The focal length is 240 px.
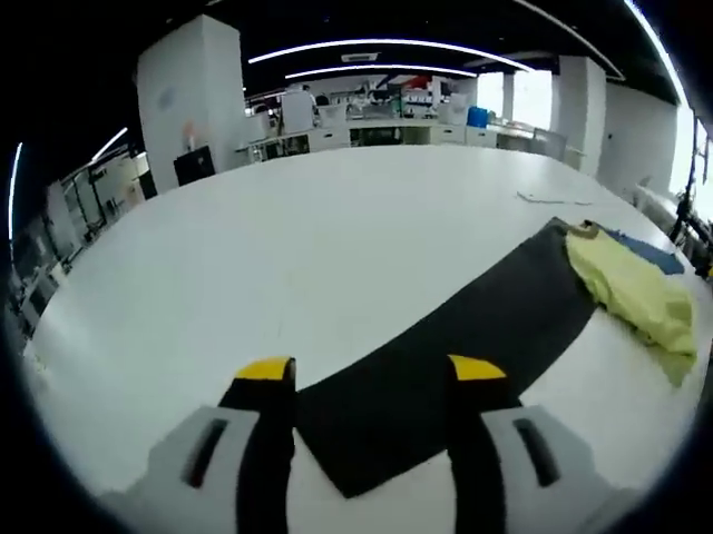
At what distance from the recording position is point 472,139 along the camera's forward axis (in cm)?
215.0

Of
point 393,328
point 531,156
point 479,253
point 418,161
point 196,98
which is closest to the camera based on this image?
point 393,328

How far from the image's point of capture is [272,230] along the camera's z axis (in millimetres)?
351

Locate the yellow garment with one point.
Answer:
(635, 292)

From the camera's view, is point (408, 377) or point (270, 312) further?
point (270, 312)

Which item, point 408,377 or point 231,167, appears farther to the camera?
point 231,167

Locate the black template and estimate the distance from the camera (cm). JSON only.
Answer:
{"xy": [390, 398], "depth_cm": 14.5}

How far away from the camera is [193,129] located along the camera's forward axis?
1.459 m

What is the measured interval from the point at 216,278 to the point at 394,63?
21.669 ft

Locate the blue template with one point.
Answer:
[652,255]

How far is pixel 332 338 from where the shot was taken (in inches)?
7.52

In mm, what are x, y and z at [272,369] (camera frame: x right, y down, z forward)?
(-42, 48, 94)

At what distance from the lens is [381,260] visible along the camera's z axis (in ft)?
0.891

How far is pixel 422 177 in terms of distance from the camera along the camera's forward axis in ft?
1.680

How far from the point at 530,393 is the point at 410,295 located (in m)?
0.146

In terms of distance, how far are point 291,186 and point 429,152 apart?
19.94 inches

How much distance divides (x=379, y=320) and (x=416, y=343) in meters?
0.039

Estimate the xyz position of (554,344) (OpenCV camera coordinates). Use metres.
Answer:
(0.171, 0.073, 0.154)

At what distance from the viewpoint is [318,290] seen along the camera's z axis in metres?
0.238

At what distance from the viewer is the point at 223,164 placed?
190.8 centimetres
